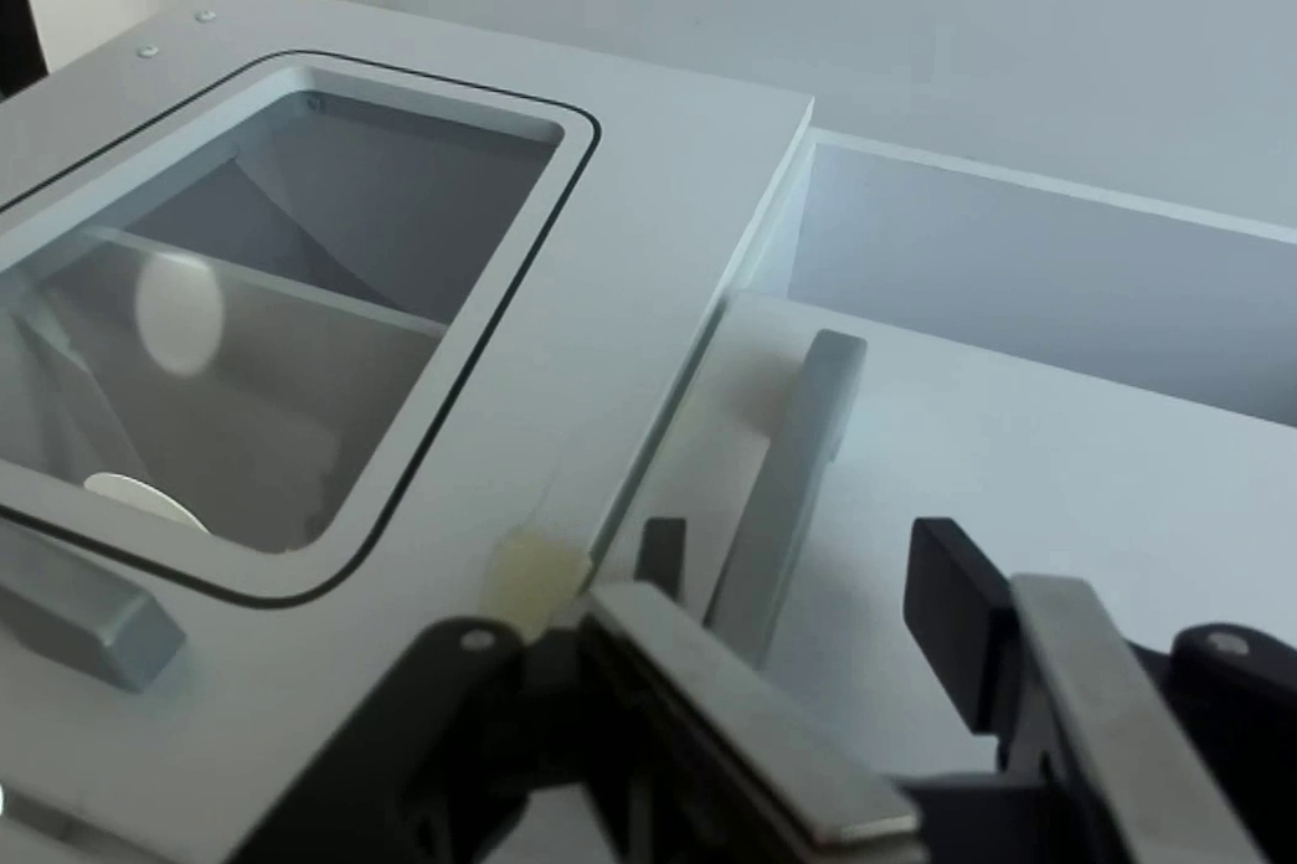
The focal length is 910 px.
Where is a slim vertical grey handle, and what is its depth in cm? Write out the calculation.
Pixel: (792, 490)
Edges: (754, 483), (815, 504)
Span in the image = √((815 - 754)² + (504 - 483)²) = 65 px
Real span ≈ 1.4 cm
Depth = focal length × real span / span in the image = 910 × 1.4 / 65 = 19.6 cm
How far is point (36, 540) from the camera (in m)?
0.161
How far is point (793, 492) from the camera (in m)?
0.192
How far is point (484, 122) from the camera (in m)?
0.318
